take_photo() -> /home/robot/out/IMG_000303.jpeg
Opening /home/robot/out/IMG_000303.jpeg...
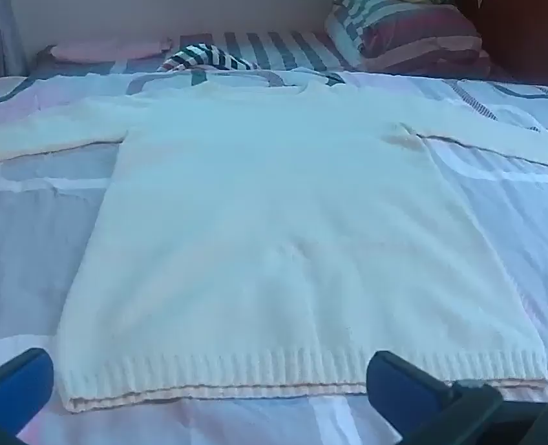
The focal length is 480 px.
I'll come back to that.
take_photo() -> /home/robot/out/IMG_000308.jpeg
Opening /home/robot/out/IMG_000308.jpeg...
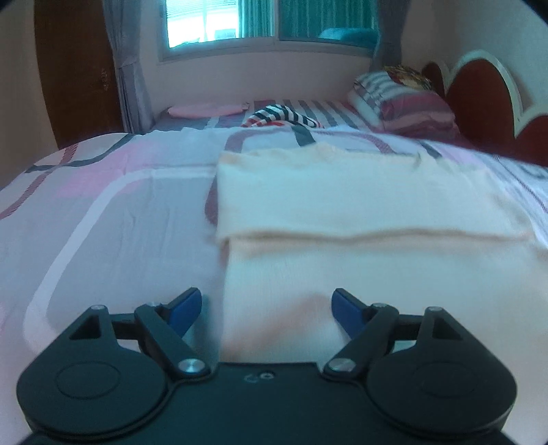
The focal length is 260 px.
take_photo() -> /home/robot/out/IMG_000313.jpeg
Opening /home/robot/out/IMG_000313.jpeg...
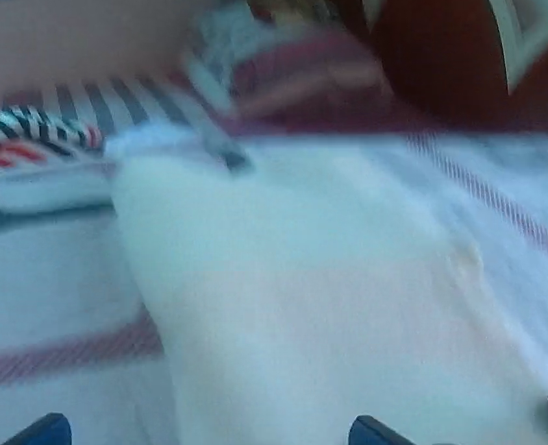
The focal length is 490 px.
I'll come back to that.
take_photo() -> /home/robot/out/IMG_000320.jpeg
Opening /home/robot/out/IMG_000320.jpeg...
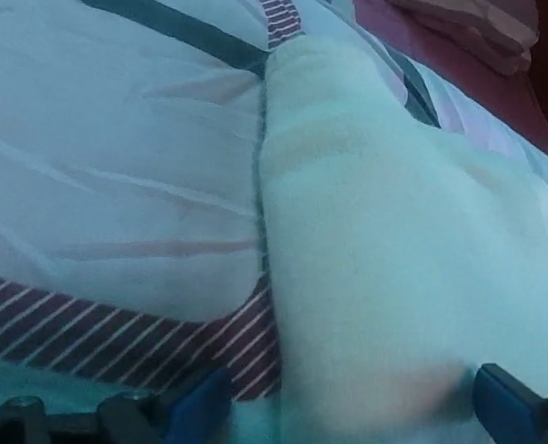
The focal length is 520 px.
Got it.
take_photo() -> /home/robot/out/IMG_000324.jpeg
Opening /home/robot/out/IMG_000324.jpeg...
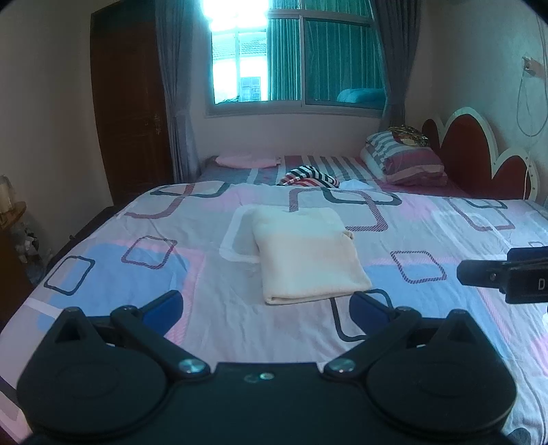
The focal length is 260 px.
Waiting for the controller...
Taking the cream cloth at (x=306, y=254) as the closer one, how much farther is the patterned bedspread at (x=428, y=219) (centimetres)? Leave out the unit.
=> 17.6
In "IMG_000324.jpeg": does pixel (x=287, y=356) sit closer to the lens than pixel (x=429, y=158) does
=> Yep
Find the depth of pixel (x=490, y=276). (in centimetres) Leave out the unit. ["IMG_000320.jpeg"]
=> 18.5
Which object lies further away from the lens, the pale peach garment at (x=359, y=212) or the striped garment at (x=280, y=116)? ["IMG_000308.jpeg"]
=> striped garment
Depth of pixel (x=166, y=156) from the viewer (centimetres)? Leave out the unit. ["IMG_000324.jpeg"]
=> 208.7
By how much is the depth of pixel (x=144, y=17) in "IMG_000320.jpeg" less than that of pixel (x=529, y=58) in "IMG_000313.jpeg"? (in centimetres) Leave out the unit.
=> 91.3
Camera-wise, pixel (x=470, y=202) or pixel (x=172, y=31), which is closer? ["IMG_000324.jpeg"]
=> pixel (x=470, y=202)
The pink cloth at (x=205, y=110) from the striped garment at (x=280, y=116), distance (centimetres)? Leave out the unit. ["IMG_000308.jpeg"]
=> 81.7
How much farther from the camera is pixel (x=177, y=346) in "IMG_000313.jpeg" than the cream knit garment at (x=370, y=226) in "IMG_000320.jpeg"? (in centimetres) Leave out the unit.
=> 4.4
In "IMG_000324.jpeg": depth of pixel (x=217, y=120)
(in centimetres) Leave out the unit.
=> 199.2
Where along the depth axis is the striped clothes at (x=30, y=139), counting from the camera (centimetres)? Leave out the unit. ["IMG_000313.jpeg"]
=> 77.8
